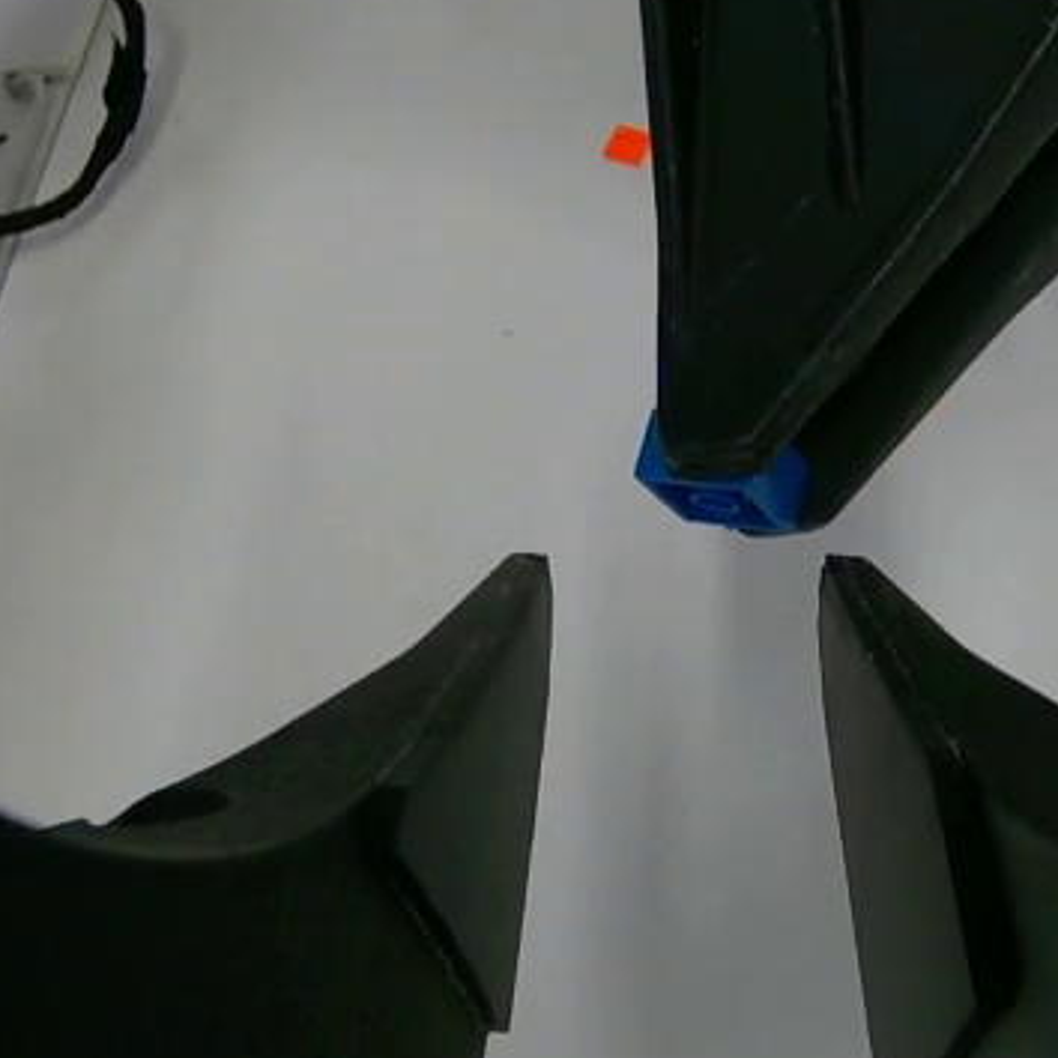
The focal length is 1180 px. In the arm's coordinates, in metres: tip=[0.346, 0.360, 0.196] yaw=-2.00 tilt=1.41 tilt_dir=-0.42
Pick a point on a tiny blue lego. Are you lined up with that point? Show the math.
Tiny blue lego: at (763, 500)
Going straight down, the gripper lands at: (755, 891)
Offset right in the picture ≈ 0.011 m
Offset up in the picture ≈ 0.006 m
Picture right, in the arm's axes = (cos(yaw), sin(yaw)) = (cos(-2.00), sin(-2.00)) = (-0.416, -0.909)
Picture up, in the arm's axes = (-sin(yaw), cos(yaw)) = (0.909, -0.416)
Move = offset right · picture right + offset up · picture up = 0.011 · (-0.416, -0.909) + 0.006 · (0.909, -0.416) = (0.001, -0.012) m
Goal = tip + move = (0.346, 0.360) + (0.001, -0.012) = (0.347, 0.348) m
Distance to move = √(0.001² + (-0.012)²) = 0.012 m
Lined up (within 0.02 m)? 0.012 < 0.02, so yes
